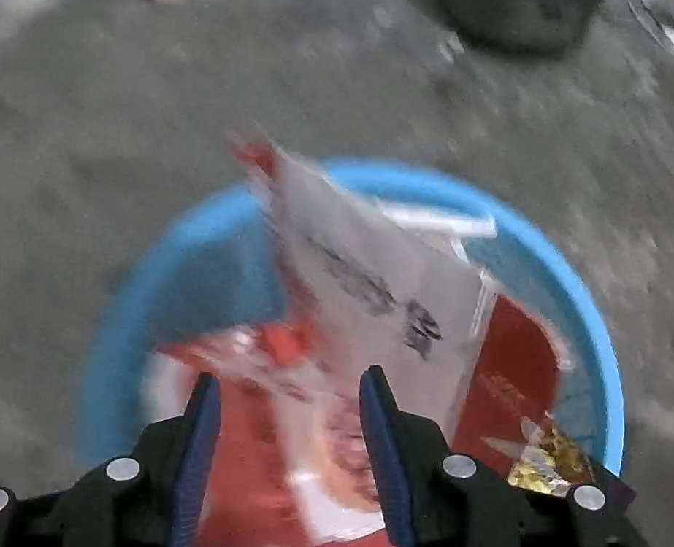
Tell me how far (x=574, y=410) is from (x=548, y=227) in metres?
0.29

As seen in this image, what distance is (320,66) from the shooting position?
0.58 m

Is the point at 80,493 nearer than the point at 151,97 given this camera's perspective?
Yes

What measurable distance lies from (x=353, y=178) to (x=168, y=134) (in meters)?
0.38

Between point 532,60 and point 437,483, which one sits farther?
point 532,60

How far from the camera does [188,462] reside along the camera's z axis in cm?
7.8

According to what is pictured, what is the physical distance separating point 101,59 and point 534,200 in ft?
2.22

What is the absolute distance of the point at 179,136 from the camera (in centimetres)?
52.1

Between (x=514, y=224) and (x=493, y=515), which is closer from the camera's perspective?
(x=493, y=515)

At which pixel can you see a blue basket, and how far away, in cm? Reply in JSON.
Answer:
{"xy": [595, 348], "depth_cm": 21.9}

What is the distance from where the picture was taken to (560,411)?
23.5cm

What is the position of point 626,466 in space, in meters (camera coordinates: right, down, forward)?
(0.300, 0.192, 0.357)

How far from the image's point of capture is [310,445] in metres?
0.19

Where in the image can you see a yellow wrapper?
(548,454)

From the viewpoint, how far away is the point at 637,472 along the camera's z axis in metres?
0.35

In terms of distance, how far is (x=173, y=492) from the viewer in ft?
0.22

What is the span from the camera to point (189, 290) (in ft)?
0.70

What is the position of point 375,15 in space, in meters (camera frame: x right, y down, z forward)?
(0.071, -0.410, 0.634)

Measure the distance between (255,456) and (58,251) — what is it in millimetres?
406

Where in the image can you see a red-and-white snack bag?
(365, 289)
